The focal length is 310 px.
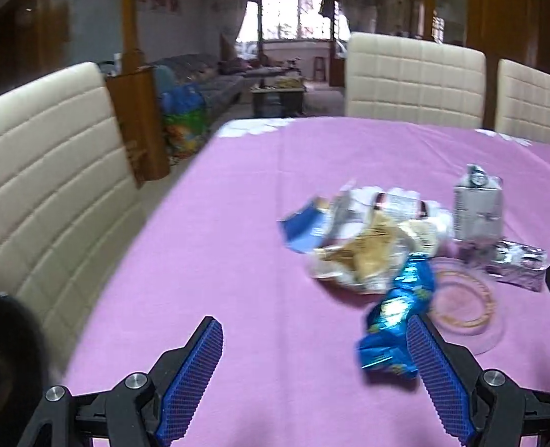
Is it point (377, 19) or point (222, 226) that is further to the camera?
point (377, 19)

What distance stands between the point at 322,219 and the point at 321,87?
17.859 feet

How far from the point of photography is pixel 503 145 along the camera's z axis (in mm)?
492

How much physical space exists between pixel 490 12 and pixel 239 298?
2.230 meters

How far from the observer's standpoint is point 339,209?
0.274 m

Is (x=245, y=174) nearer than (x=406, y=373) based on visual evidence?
No

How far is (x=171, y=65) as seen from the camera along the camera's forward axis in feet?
11.802

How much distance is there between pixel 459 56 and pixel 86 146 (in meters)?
0.895

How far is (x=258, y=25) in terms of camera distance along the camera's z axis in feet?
15.927

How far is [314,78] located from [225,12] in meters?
2.169

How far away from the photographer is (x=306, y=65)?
5212 millimetres

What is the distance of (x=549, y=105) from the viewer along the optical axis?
0.638 m

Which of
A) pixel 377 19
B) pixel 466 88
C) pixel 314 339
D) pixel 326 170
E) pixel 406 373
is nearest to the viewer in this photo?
pixel 406 373

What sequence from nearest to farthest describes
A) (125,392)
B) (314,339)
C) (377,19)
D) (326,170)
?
1. (125,392)
2. (314,339)
3. (326,170)
4. (377,19)

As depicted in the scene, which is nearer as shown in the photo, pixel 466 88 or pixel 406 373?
pixel 406 373

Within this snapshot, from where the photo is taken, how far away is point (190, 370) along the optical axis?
8.4cm

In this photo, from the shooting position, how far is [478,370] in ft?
0.219

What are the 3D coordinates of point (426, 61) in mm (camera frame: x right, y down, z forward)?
(383, -437, 659)

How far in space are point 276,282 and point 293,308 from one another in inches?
1.14

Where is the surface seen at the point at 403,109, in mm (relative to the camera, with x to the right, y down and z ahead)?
(330, -307, 727)

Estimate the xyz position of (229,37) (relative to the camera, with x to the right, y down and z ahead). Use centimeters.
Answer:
(-95.2, -346.2, 498.5)

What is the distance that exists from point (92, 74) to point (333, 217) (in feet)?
1.736

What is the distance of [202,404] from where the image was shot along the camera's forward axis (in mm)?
151
